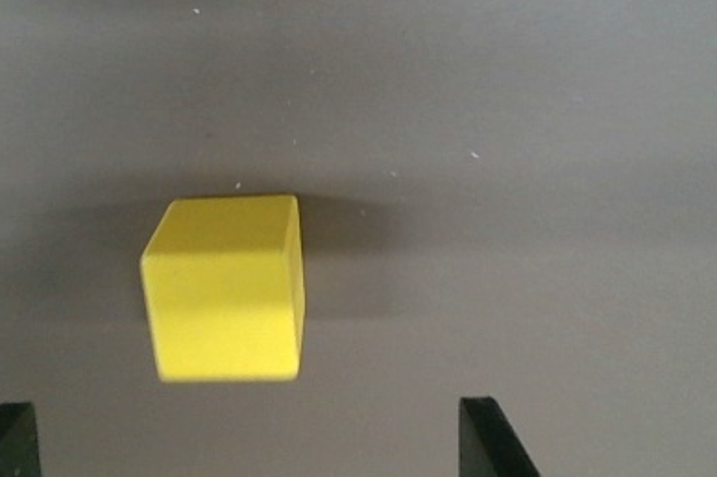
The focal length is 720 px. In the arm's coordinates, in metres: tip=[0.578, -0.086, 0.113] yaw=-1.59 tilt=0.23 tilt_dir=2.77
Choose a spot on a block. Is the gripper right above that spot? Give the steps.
Block: at (226, 289)
Going straight down, the gripper lands at: (281, 249)
Offset right in the picture ~ -0.019 m
Offset up in the picture ~ -0.012 m
Picture right, in the arm's axes = (cos(yaw), sin(yaw)) = (cos(-1.59), sin(-1.59)) = (-0.019, -1.000)
Picture up, in the arm's axes = (-sin(yaw), cos(yaw)) = (1.000, -0.019)
Move = offset right * picture right + offset up * picture up = -0.019 * (-0.019, -1.000) + (-0.012) * (1.000, -0.019) = (-0.012, 0.019) m
Goal = tip + move = (0.578, -0.086) + (-0.012, 0.019) = (0.566, -0.067) m
Length of the move = sqrt((-0.012)**2 + 0.019**2) = 0.022 m
Lined up (within 0.02 m)? 0.022 >= 0.02, so no
